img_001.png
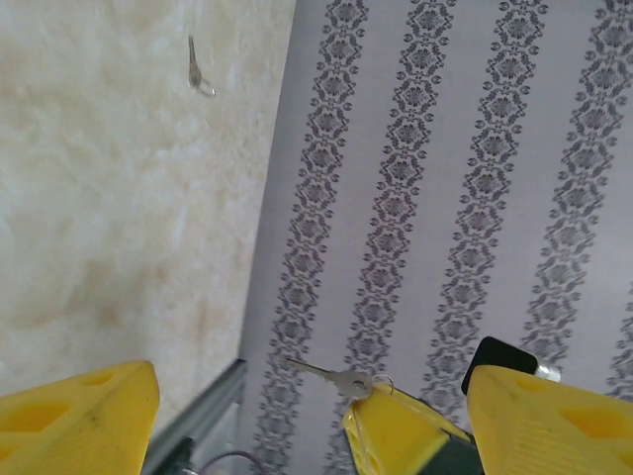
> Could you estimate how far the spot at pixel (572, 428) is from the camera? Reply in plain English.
The camera sees the spot at pixel (572, 428) at a depth of 6.4 cm.
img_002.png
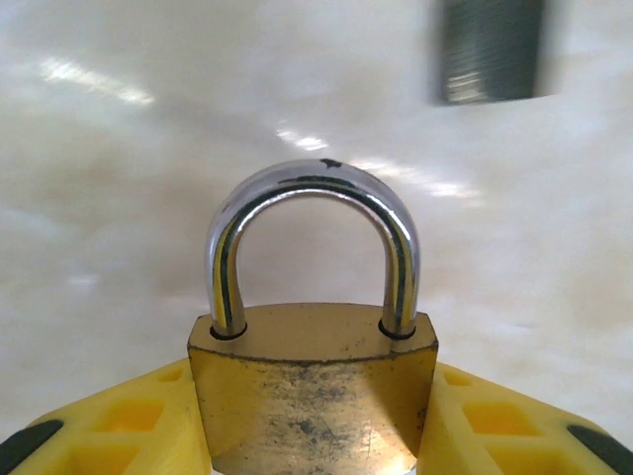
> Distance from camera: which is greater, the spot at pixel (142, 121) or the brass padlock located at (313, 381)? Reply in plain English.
Of the spot at pixel (142, 121) and the brass padlock located at (313, 381), the one sitting further away is the spot at pixel (142, 121).
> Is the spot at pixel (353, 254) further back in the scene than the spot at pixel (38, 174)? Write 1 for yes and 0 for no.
1
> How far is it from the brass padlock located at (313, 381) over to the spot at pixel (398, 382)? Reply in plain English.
The vector from the brass padlock located at (313, 381) to the spot at pixel (398, 382) has a length of 1.6 cm.
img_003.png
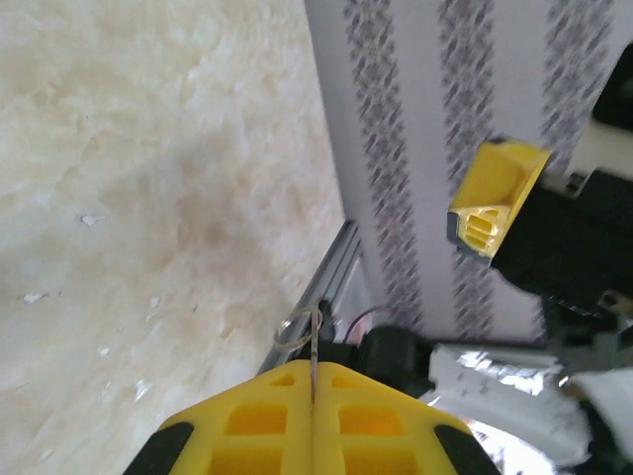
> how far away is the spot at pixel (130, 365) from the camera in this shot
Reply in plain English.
The depth at the spot at pixel (130, 365) is 24.7 cm.
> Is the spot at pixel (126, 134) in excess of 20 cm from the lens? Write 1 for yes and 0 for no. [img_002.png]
0
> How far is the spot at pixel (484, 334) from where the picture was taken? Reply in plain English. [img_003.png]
The camera sees the spot at pixel (484, 334) at a depth of 78.4 cm.
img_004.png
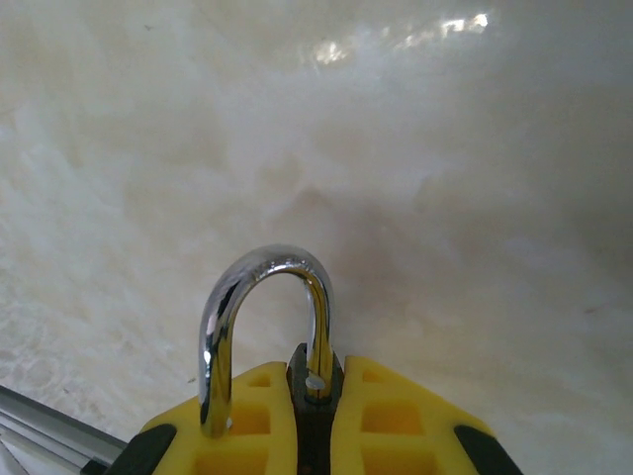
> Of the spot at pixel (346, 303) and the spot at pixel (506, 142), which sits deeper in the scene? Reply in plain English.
Of the spot at pixel (346, 303) and the spot at pixel (506, 142), the one with the larger depth is the spot at pixel (346, 303).
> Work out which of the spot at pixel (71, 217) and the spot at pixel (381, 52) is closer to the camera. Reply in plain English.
In this photo, of the spot at pixel (71, 217) and the spot at pixel (381, 52), the one closer to the camera is the spot at pixel (381, 52).
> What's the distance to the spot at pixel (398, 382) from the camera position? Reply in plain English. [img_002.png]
The camera's distance to the spot at pixel (398, 382) comes out to 7.0 cm.
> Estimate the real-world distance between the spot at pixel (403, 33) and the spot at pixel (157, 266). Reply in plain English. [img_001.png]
Going straight from the spot at pixel (403, 33) to the spot at pixel (157, 266) covers 53.3 cm.
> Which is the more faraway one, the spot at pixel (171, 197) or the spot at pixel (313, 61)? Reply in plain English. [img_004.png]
In terms of distance to the camera, between the spot at pixel (171, 197) and the spot at pixel (313, 61) the larger belongs to the spot at pixel (171, 197).
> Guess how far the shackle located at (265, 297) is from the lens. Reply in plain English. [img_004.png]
The estimated depth of the shackle located at (265, 297) from the camera is 10.6 cm.
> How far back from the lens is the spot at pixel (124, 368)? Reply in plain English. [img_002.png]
The estimated depth of the spot at pixel (124, 368) from the camera is 12.3 cm.
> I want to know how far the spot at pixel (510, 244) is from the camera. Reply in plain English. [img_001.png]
The spot at pixel (510, 244) has a depth from the camera of 61.1 cm.
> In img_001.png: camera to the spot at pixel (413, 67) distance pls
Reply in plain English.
Measured from the camera, the spot at pixel (413, 67) is 62.0 cm away.
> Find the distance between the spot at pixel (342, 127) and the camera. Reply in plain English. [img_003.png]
Seen from the camera, the spot at pixel (342, 127) lies at a depth of 65.2 cm.
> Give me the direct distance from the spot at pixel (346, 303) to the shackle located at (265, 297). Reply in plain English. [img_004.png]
Straight-line distance, the spot at pixel (346, 303) to the shackle located at (265, 297): 2.4 cm.
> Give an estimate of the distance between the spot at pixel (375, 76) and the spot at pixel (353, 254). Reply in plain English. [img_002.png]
The distance from the spot at pixel (375, 76) to the spot at pixel (353, 254) is 5.4 cm.
